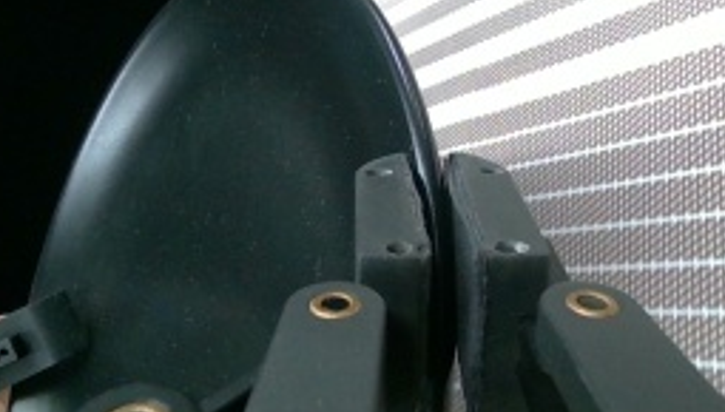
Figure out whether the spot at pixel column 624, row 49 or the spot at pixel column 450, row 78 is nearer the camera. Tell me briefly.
Should be the spot at pixel column 624, row 49.
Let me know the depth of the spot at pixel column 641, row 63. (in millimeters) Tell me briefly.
190 millimeters or so.
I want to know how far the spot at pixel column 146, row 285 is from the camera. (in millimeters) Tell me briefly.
Its depth is about 215 millimeters.
